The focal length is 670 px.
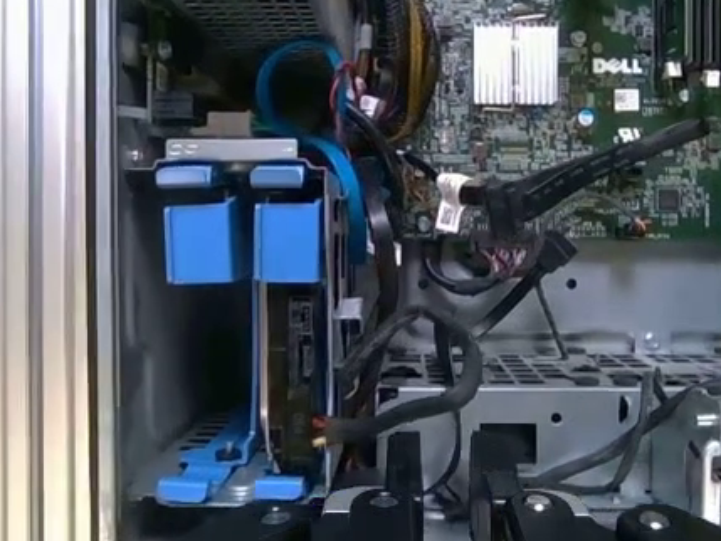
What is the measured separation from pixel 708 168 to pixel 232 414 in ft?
0.908

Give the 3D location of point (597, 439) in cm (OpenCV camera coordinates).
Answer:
(9.8, 7.0, 27.2)

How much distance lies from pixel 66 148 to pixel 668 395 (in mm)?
339

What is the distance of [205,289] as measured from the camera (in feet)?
1.012

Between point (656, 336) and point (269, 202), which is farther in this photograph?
point (656, 336)

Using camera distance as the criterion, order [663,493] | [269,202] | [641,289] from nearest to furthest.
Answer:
1. [269,202]
2. [663,493]
3. [641,289]

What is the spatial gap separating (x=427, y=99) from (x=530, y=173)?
8.8cm

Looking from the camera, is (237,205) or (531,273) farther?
(531,273)

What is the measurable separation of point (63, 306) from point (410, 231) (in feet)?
0.670

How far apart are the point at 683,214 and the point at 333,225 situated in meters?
0.211

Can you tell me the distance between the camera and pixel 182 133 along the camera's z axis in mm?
253

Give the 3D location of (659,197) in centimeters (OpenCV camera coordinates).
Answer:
(15.9, -3.9, 34.3)

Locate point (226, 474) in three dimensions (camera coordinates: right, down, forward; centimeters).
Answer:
(-4.8, 7.3, 24.3)

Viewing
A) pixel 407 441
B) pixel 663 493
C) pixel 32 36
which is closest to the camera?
pixel 407 441

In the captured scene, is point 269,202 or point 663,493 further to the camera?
point 663,493

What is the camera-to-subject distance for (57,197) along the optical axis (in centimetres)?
38.6

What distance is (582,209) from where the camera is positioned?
346 mm

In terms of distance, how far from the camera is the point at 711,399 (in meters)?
0.214

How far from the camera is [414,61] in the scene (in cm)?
27.6

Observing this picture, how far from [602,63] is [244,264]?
226mm

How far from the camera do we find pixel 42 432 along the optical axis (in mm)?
391

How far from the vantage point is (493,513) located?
123mm

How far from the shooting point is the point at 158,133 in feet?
0.796
